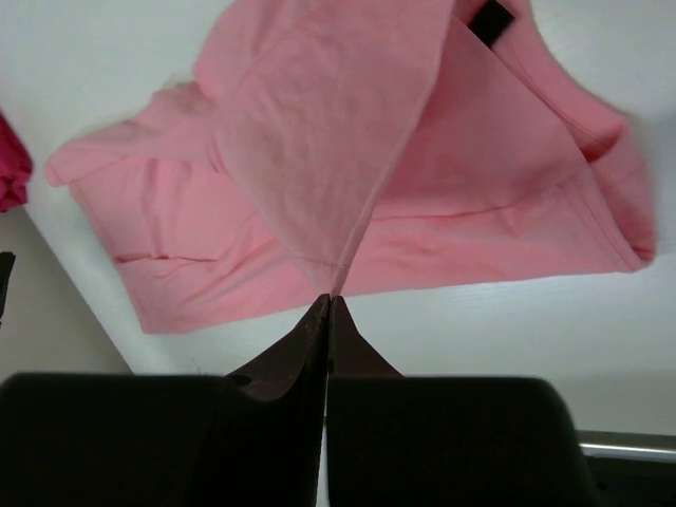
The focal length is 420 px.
**Need the closer of the point at (91, 246) and the point at (83, 72) to the camera.
(A) the point at (91, 246)
(B) the point at (83, 72)**
(B) the point at (83, 72)

**distance camera the point at (125, 303)
(A) 13.4 in
(B) 24.8 in**
(B) 24.8 in

**need distance the point at (91, 246) to the point at (39, 152)
(A) 3.9 in
(B) 5.7 in
(C) 8.2 in
(D) 11.8 in**
(B) 5.7 in

**the camera and the point at (39, 152) less than 50 in apart?
(A) Yes
(B) No**
(A) Yes

